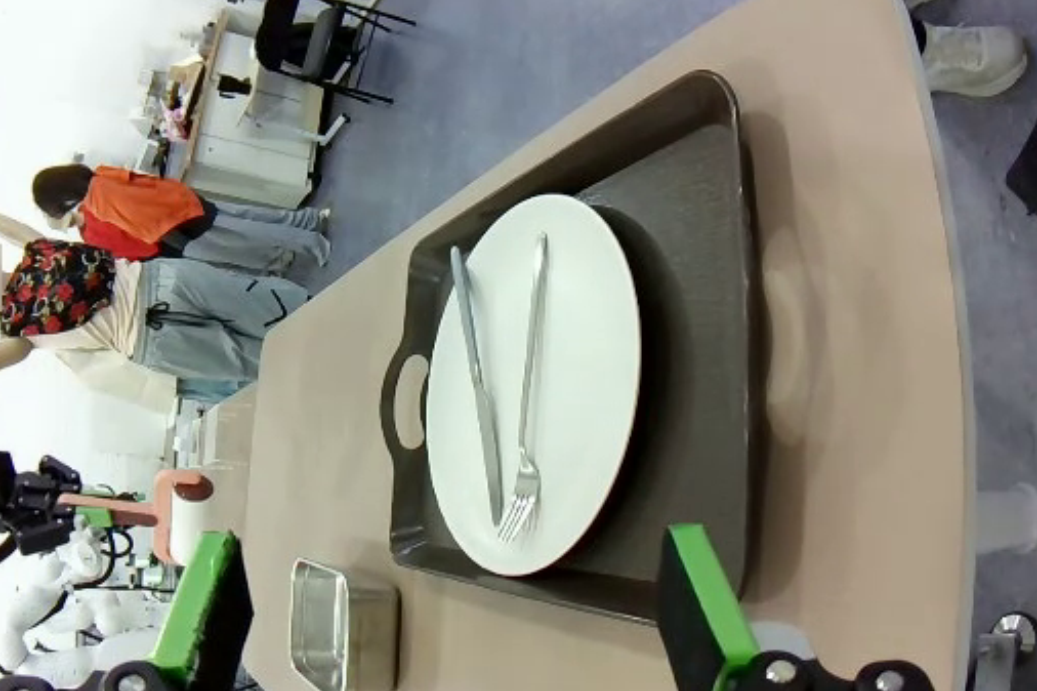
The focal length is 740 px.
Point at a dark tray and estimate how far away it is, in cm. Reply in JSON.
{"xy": [662, 173], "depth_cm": 43.7}
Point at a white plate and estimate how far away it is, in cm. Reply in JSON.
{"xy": [591, 357], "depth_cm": 44.7}
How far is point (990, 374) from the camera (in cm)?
93.8
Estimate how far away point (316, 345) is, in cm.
101.1
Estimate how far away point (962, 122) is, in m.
1.011
